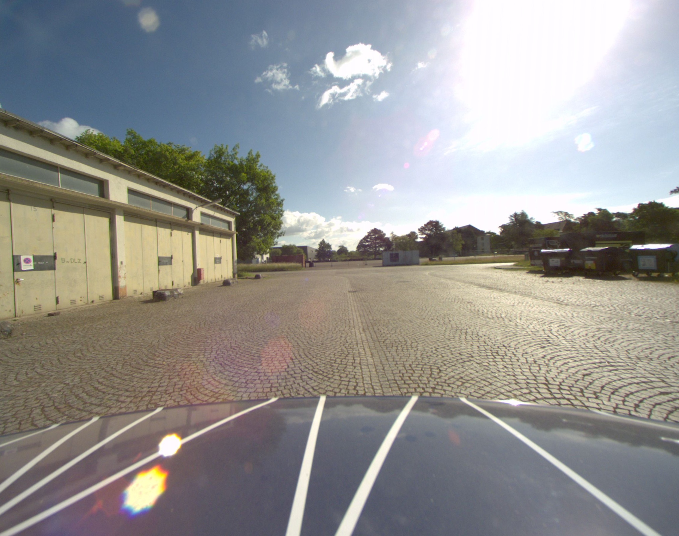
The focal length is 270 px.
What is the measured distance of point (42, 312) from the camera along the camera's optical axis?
7.84 m

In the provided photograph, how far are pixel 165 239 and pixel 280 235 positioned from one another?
1735 centimetres

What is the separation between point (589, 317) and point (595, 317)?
7.3 inches

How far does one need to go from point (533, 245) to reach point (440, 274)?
21.4ft

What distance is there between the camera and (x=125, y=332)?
6271mm

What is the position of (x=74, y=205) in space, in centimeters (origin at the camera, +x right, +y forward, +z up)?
(-923, 883, 218)

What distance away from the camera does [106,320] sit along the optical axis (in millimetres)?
7558

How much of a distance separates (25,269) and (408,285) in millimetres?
14907

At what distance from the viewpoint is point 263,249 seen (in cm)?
2485

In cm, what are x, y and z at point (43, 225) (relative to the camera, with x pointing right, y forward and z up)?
(-925, 788, 133)

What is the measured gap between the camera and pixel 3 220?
6884 millimetres

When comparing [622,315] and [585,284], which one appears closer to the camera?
[622,315]

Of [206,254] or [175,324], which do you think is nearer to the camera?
[175,324]

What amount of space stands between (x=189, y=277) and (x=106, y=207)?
6.54m

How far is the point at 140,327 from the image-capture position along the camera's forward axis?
6.76 metres

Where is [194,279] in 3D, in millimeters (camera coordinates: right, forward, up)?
(-9053, 16388, -684)

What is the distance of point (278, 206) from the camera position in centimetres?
2978

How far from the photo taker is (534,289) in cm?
1208

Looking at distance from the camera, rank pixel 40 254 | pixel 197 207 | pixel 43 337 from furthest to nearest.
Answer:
1. pixel 197 207
2. pixel 40 254
3. pixel 43 337

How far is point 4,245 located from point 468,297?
1453 centimetres

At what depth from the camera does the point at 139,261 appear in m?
11.8

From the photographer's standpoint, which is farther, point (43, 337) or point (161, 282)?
point (161, 282)

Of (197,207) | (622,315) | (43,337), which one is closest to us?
(43,337)
